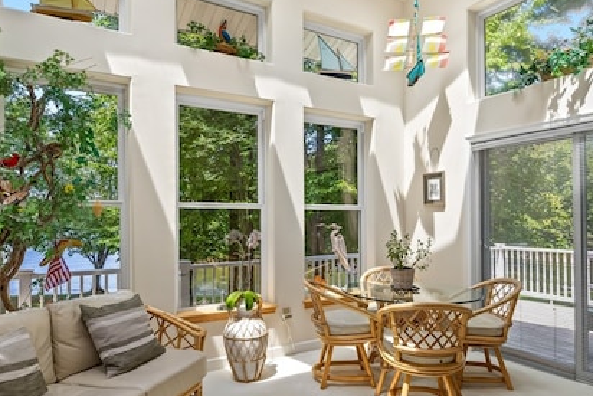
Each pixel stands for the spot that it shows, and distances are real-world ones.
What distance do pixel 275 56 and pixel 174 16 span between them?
97cm

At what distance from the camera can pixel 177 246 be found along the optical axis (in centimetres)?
376

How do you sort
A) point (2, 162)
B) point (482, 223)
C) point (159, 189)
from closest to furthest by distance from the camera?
point (2, 162), point (159, 189), point (482, 223)

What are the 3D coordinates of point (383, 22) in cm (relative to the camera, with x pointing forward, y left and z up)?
(504, -99, 198)

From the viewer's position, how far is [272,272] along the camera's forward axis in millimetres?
4181

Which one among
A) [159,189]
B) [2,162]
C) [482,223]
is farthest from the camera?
[482,223]

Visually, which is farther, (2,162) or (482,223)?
(482,223)

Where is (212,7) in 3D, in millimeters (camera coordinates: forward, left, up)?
(4136, 778, 1752)

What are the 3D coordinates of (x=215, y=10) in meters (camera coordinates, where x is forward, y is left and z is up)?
(4.15, 0.75, 1.73)

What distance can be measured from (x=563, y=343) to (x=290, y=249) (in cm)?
252

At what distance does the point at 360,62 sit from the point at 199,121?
6.95 feet

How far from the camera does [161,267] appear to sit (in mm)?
3612

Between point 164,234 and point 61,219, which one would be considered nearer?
point 61,219

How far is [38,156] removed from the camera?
2812mm

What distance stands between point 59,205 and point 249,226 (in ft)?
6.07

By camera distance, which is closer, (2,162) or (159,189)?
(2,162)

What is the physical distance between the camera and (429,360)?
267 cm

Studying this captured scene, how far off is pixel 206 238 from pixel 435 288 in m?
2.05

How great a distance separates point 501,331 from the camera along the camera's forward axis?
3303 mm

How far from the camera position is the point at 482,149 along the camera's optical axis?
13.9 feet

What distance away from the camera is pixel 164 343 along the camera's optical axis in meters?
3.39

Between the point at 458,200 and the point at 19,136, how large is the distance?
12.4ft

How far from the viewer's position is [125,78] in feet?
11.7
